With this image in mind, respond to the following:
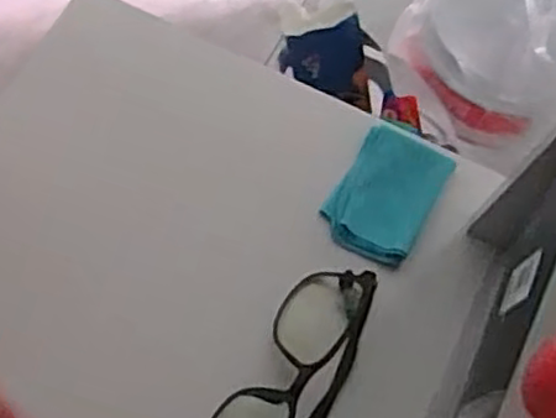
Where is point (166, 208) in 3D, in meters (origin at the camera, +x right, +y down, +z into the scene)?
(-0.065, 0.000, 0.448)

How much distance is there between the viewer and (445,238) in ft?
1.406

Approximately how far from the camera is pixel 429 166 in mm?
439

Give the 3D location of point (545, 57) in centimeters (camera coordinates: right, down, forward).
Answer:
(29.6, -17.1, 90.8)

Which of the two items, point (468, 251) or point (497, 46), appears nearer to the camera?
point (468, 251)

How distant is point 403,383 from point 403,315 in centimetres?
3.5

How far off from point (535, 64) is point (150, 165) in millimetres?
612

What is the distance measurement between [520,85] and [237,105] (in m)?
0.592

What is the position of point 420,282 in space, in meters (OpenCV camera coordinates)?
(0.072, 0.037, 0.422)

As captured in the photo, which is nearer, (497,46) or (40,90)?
(40,90)

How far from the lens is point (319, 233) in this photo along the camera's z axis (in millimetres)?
437

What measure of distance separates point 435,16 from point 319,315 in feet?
2.315

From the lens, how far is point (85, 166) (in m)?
0.447

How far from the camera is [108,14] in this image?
1.494 ft

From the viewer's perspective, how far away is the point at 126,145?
45.2cm

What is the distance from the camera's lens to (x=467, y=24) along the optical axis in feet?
3.255

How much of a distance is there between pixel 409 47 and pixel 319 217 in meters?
0.693

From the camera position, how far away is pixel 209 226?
44.6 cm

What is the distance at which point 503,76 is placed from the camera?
96.7 centimetres

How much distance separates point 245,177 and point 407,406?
0.147 m
